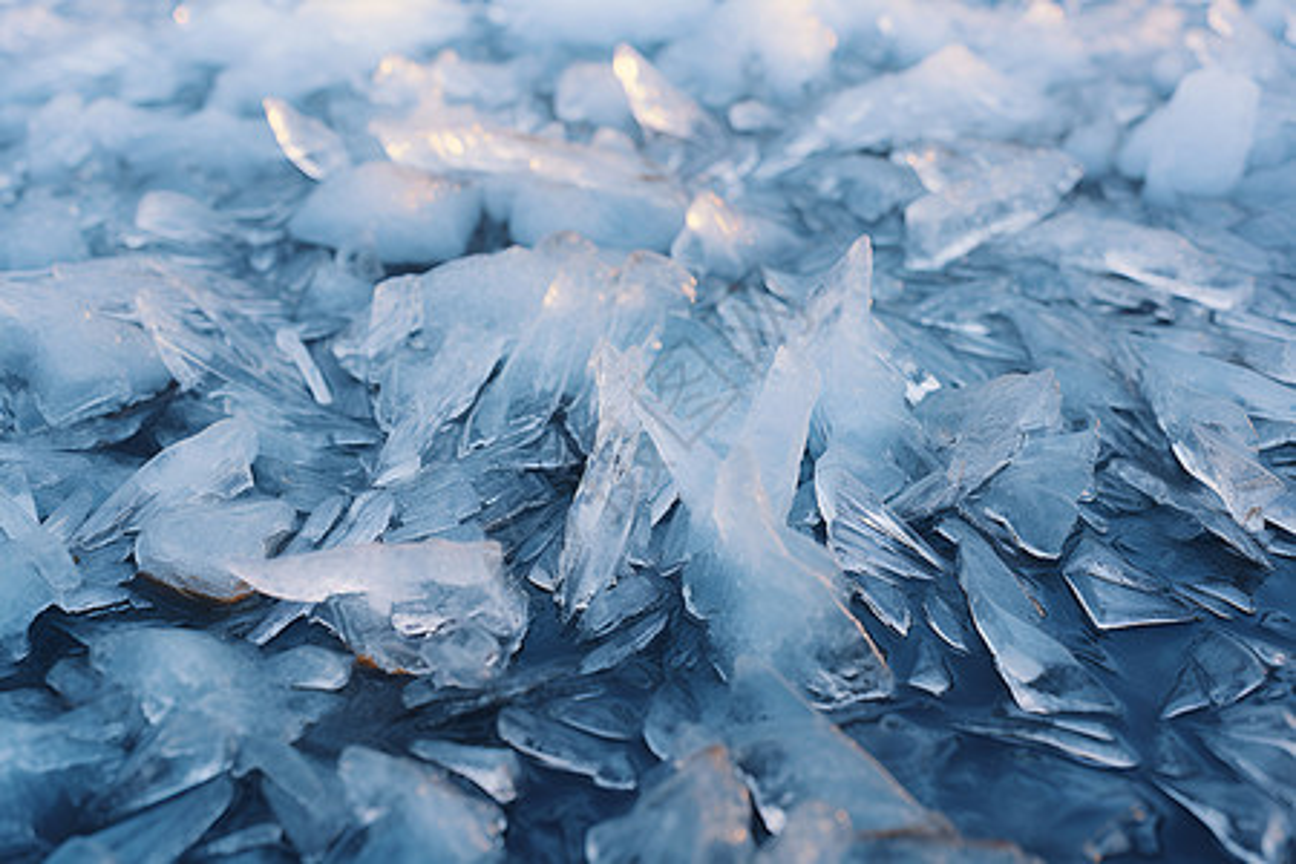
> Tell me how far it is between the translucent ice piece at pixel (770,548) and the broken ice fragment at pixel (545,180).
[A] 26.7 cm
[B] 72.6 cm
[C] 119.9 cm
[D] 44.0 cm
D
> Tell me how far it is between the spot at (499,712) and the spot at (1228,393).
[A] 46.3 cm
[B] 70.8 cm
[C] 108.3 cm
A
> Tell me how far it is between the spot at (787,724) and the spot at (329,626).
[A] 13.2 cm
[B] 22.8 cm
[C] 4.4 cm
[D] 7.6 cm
B
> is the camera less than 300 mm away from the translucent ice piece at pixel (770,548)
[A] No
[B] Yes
A
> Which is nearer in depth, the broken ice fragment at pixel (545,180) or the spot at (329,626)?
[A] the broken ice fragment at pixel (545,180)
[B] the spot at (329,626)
B
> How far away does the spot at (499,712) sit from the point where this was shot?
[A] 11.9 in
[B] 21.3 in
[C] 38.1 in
B
